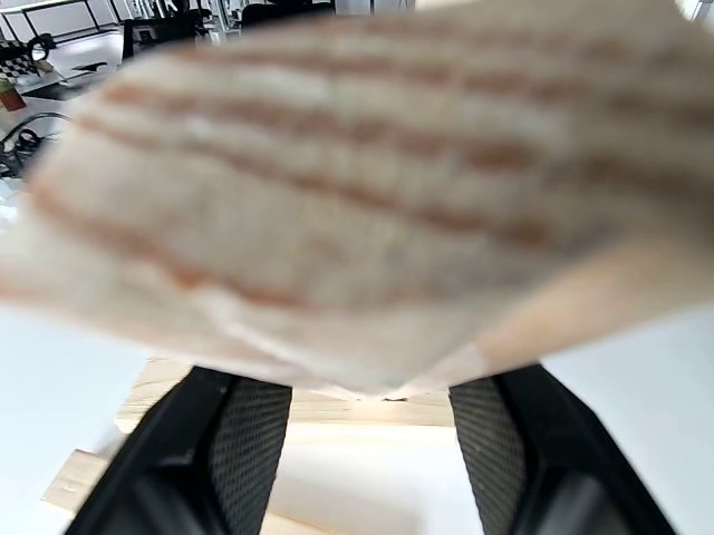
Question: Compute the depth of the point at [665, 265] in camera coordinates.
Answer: 6.6 centimetres

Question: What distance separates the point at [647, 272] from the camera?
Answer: 6.6 centimetres

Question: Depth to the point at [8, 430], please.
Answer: 26.1 centimetres

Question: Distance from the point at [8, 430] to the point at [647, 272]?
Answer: 40.6 centimetres

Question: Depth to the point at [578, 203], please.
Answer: 6.0 centimetres

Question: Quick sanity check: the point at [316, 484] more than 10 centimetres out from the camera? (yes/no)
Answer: Yes

